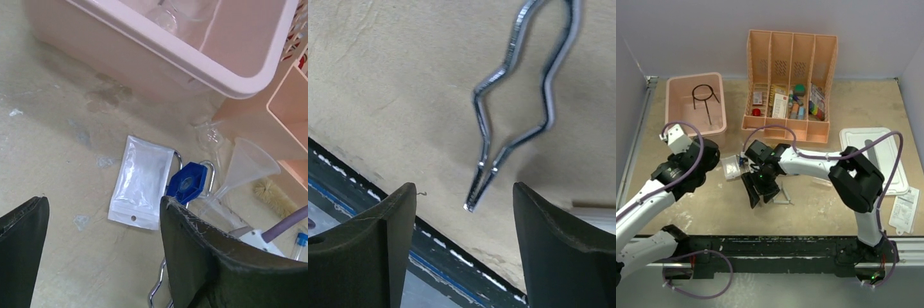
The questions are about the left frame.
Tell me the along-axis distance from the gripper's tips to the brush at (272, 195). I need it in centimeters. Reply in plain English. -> Roughly 13.3 cm ahead of the tips.
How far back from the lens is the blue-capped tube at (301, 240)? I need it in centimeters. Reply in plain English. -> 38.3 cm.
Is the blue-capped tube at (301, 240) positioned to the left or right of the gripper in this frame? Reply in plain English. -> Confirmed: right.
